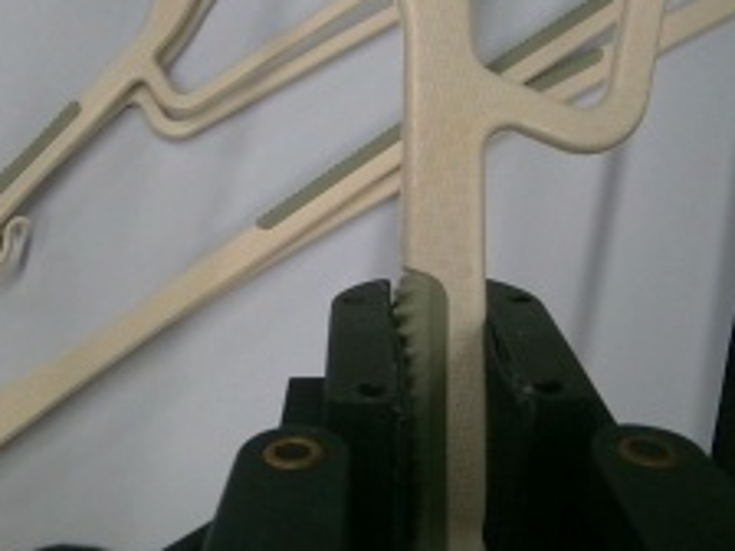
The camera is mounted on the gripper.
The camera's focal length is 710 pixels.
**Quick one: the spot at pixel 191,477 nearer the lens than the spot at pixel 602,444?**
no

**is the spot at pixel 674,470 nearer to camera compared to the spot at pixel 365,300**
yes

**Is the gap between the camera and the spot at pixel 552,300 smaller than 57 cm?**
yes

**Are the camera and the spot at pixel 342,204 less than 10 cm apart?**
no

**How far away does the spot at pixel 100,24 sit from the point where this was shot? Tell me briefly.**
Approximately 26.1 cm.

